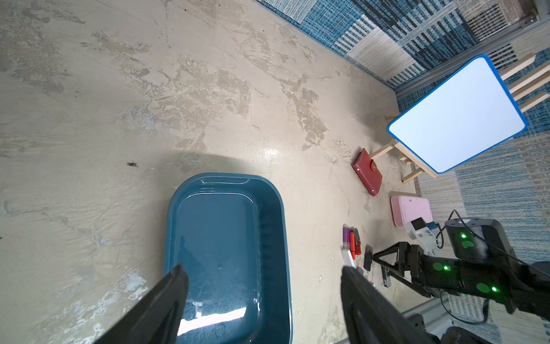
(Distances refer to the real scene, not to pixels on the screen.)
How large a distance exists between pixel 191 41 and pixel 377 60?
640 mm

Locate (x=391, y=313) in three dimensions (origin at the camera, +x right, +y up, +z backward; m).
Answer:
(0.043, -0.048, -0.067)

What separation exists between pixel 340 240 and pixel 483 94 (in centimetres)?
44.3

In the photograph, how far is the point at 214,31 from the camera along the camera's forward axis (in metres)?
0.387

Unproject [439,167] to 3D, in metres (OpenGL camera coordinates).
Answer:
(0.511, 0.001, -0.570)

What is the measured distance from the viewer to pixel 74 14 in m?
0.270

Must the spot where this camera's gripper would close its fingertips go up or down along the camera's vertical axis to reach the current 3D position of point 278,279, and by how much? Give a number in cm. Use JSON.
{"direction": "down", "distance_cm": 10.9}

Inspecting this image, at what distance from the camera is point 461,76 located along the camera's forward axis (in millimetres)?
406

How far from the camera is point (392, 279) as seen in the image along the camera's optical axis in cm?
50.9

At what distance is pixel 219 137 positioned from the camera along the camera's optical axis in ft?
1.117

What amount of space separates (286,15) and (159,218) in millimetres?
567

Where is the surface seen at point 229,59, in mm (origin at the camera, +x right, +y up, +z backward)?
(-78, 206, -391)

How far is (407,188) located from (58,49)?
35.30 inches

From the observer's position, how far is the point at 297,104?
0.466 meters

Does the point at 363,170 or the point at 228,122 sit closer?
the point at 228,122

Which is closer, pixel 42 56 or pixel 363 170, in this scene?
pixel 42 56

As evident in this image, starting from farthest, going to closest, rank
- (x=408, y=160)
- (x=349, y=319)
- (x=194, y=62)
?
(x=408, y=160), (x=194, y=62), (x=349, y=319)

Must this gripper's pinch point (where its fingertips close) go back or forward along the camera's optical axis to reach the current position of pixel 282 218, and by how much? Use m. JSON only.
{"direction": "forward", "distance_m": 0.202}

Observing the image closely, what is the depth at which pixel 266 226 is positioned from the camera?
325 mm

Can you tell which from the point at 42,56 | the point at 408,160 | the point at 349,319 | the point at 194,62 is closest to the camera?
the point at 349,319

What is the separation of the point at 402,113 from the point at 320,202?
0.952ft

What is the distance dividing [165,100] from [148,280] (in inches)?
9.54

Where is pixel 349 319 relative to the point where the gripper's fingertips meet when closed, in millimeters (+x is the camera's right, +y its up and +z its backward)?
(37, -14, 9)

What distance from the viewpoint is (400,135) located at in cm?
50.1

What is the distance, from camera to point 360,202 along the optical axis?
0.510m

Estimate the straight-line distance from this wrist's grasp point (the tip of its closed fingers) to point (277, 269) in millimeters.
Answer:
226

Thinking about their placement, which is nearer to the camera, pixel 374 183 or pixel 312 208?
pixel 312 208
